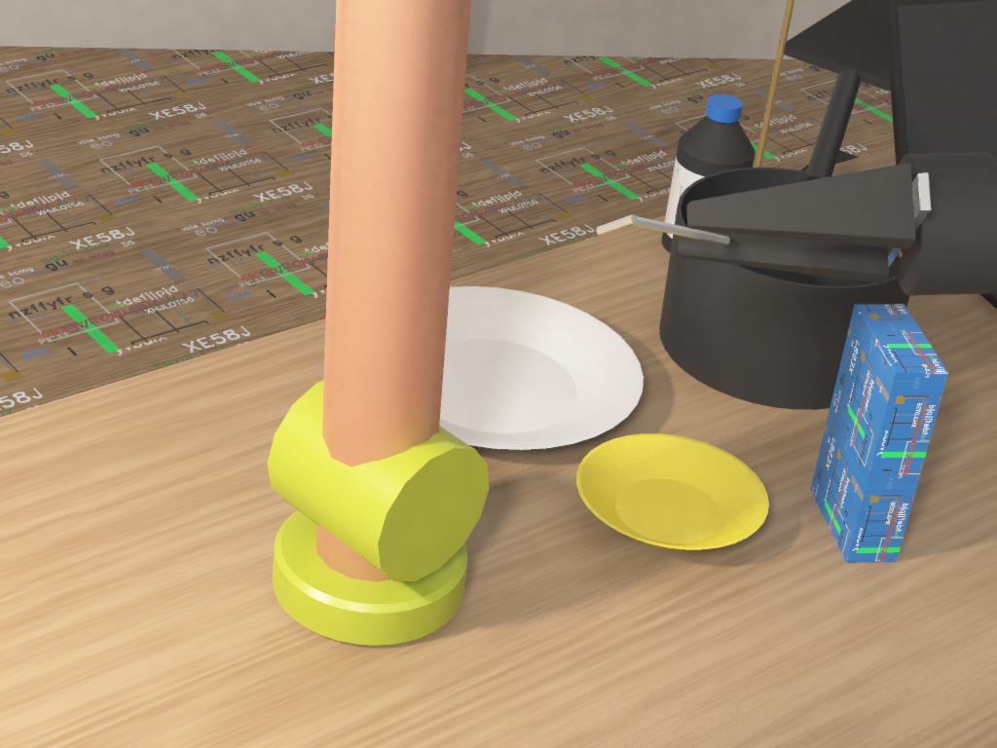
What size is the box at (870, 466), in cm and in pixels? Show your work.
Real size ~ 18.5 cm
Edges: (847, 562), (908, 309)
Size in the image = sqrt((908 - 847)**2 + (562 - 309)**2) = 260 px
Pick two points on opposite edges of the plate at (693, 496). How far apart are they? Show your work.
Real size ~ 14.0 cm
Edges: (576, 473), (767, 512)
Size in the image = sqrt((767 - 576)**2 + (512 - 473)**2) = 195 px
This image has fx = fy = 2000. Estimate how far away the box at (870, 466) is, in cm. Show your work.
Distance = focal length * real size / size in the image = 2000 * 18.5 / 260 = 142.3 cm
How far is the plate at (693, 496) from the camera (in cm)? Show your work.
Distance = focal length * real size / size in the image = 2000 * 14.0 / 195 = 143.6 cm
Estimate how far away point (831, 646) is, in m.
1.352
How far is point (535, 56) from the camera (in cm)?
409.5
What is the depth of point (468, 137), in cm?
374.8
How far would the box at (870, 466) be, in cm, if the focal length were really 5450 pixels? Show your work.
Distance = focal length * real size / size in the image = 5450 * 18.5 / 260 = 387.8 cm
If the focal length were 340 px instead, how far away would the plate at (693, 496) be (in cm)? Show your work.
Distance = focal length * real size / size in the image = 340 * 14.0 / 195 = 24.4 cm
